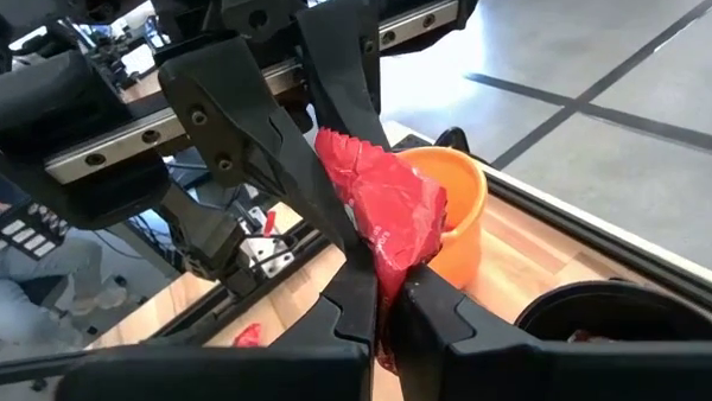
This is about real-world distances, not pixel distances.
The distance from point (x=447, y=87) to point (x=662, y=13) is 3.8 ft.
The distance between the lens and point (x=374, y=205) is 0.3 ft.
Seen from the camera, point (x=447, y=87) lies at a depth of 8.1 ft.
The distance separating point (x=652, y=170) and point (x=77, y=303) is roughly 8.4 ft.
